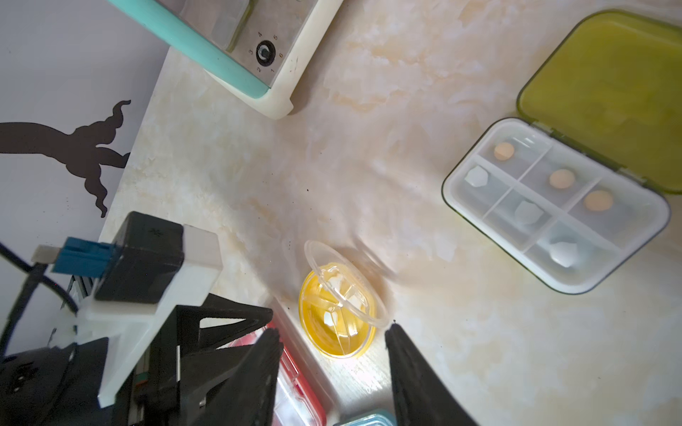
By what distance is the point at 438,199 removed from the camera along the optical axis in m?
0.191

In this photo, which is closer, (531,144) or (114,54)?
(531,144)

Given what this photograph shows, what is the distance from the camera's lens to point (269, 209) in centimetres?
27.5

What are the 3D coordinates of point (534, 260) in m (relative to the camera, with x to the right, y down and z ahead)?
(0.133, 0.032, 0.158)

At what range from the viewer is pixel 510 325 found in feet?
0.527

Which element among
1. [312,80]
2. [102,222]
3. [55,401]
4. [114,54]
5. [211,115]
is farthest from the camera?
[102,222]

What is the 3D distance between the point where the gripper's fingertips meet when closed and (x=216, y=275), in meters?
0.077

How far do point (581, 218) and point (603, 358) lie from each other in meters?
0.076

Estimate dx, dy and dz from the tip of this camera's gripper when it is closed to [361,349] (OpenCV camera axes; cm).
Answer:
(2.2, 6.0, 10.5)

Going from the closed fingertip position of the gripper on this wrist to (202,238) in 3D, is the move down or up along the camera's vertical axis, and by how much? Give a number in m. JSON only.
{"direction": "up", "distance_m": 0.034}

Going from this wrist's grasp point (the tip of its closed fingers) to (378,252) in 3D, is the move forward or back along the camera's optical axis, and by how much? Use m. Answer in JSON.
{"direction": "forward", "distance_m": 0.114}

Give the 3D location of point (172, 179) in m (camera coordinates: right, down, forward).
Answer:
(-0.260, -0.044, 0.383)

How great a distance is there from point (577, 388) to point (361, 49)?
0.293 meters

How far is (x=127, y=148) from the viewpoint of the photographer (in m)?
0.502

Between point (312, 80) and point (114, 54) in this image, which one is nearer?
point (312, 80)

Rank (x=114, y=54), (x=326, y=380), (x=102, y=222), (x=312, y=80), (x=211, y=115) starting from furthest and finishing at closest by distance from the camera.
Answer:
(x=102, y=222) → (x=114, y=54) → (x=211, y=115) → (x=312, y=80) → (x=326, y=380)

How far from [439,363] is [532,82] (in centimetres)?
20.1

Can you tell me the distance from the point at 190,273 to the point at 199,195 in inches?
10.04

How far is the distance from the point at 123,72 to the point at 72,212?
0.295 meters

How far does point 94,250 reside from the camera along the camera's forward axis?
0.371ft

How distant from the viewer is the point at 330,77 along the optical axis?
0.255 metres

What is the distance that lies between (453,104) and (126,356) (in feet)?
0.869

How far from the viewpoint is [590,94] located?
0.503ft

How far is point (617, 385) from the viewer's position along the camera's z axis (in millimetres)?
135

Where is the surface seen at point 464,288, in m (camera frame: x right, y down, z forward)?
(0.096, 0.055, 0.176)

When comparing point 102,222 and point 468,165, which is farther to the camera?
point 102,222

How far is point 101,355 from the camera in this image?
5.60 inches
